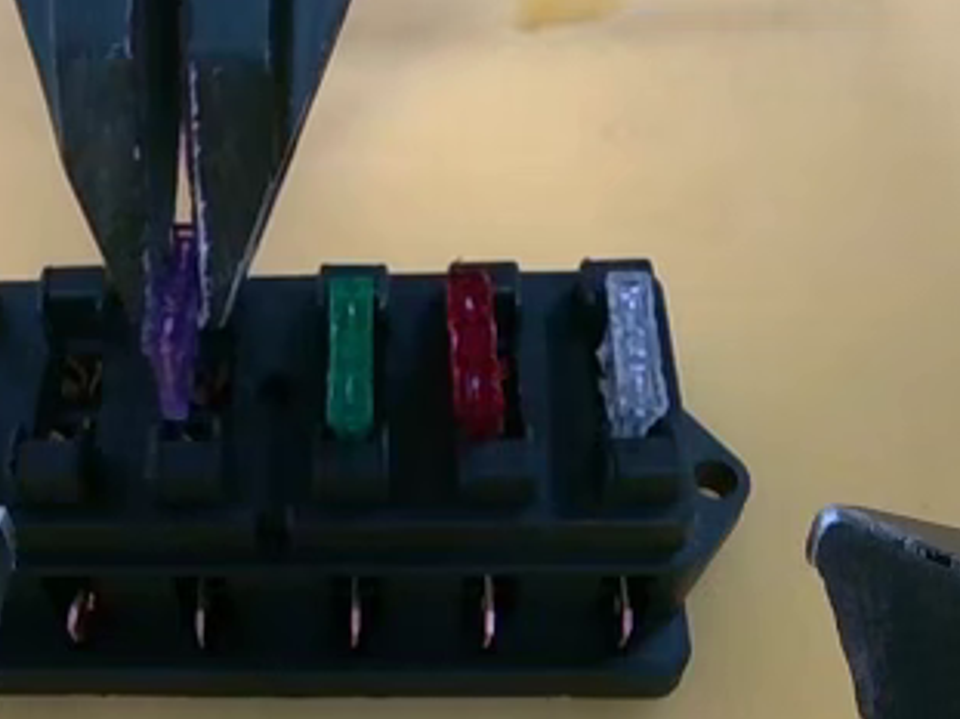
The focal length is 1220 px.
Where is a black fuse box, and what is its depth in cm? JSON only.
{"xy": [242, 547], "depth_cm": 12.8}
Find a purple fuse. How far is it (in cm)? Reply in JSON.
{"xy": [171, 316], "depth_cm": 12.6}
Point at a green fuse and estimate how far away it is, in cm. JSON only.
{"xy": [350, 297], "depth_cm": 13.1}
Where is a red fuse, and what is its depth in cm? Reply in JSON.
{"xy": [467, 291], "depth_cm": 13.0}
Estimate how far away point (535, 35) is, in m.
0.198
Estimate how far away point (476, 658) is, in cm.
13.6
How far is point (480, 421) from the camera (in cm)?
12.5
